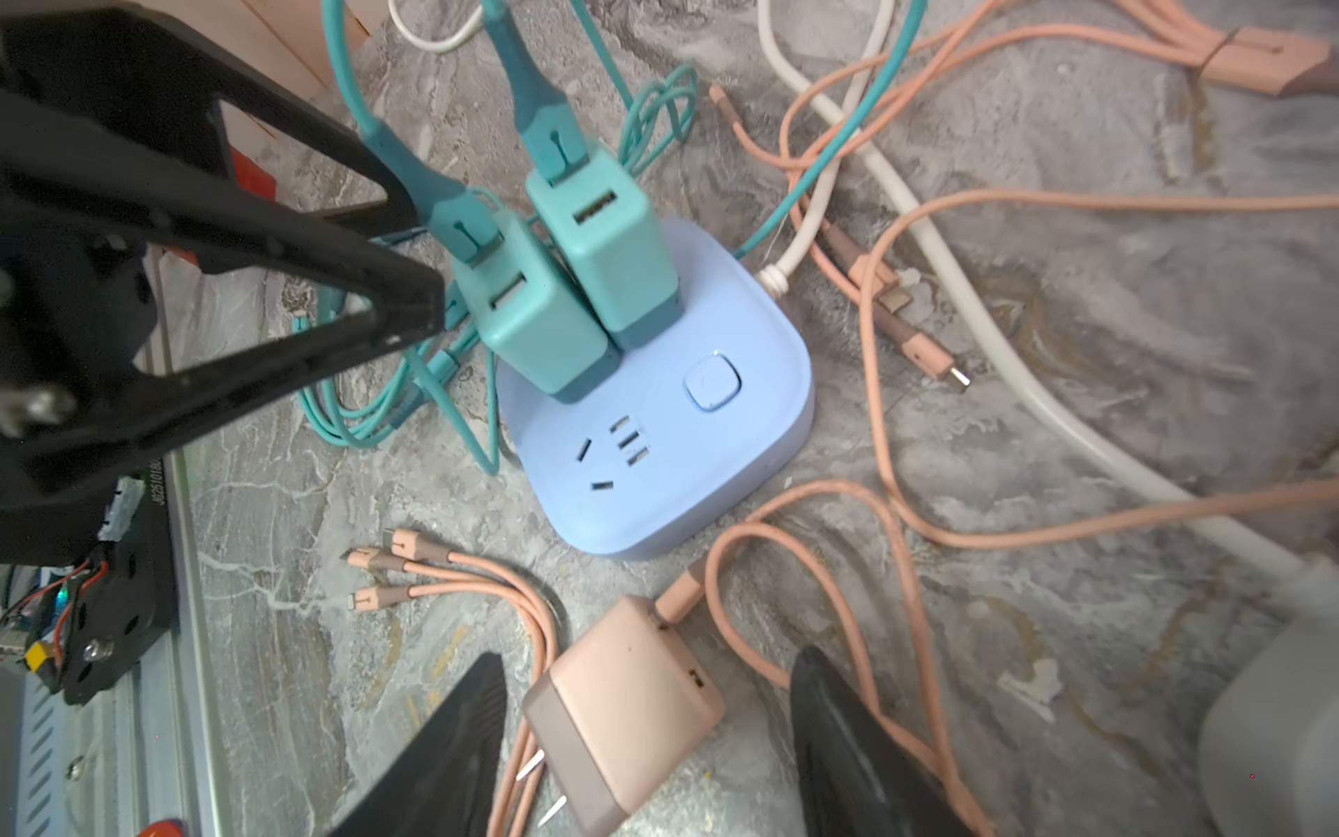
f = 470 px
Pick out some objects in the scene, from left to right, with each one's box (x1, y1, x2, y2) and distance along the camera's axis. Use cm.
1. teal charger: [452, 208, 620, 403], 12.2 cm
2. teal charging cable: [481, 0, 589, 183], 11.6 cm
3. blue power strip: [498, 220, 814, 559], 14.3 cm
4. teal charger: [526, 143, 683, 349], 11.7 cm
5. white power cord: [755, 0, 896, 299], 16.0 cm

